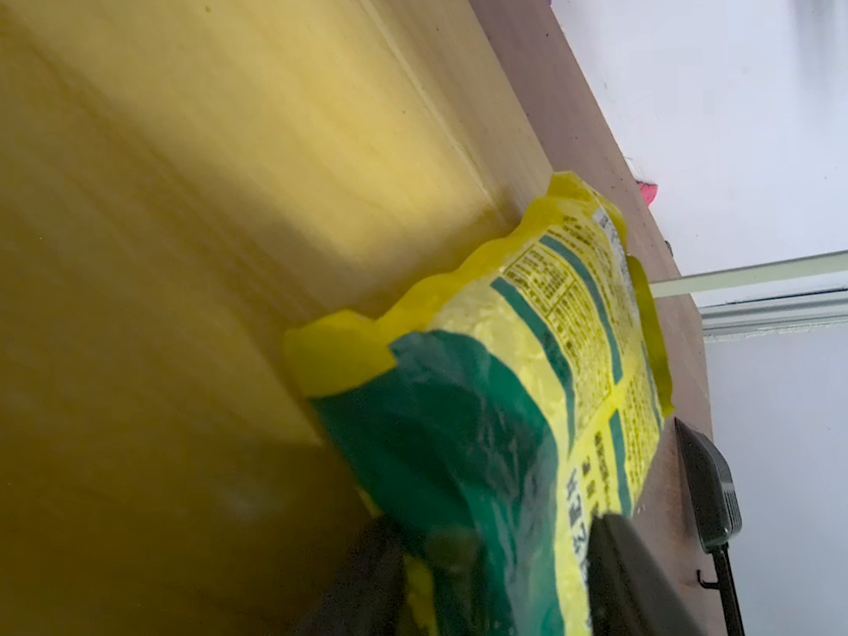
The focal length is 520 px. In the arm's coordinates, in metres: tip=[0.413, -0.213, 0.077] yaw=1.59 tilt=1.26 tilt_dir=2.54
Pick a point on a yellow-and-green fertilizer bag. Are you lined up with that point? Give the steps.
Yellow-and-green fertilizer bag: pixel (494, 401)
Where the gripper would land if it went straight down: (488, 541)
Error right in the picture ~ -0.012 m
Error up in the picture ~ 0.022 m
Picture right, in the arm's axes = (cos(yaw), sin(yaw)) = (cos(1.59), sin(1.59)) = (-0.019, 1.000)
Picture up, in the arm's axes = (-sin(yaw), cos(yaw)) = (-1.000, -0.019)
Move = error right * picture right + error up * picture up = -0.012 * (-0.019, 1.000) + 0.022 * (-1.000, -0.019) = (-0.022, -0.012) m
Goal = tip + move = (0.413, -0.213) + (-0.022, -0.012) = (0.391, -0.225) m
Distance to move = sqrt((-0.022)**2 + (-0.012)**2) = 0.025 m
Lined up (within 0.02 m)? 0.025 >= 0.02, so no
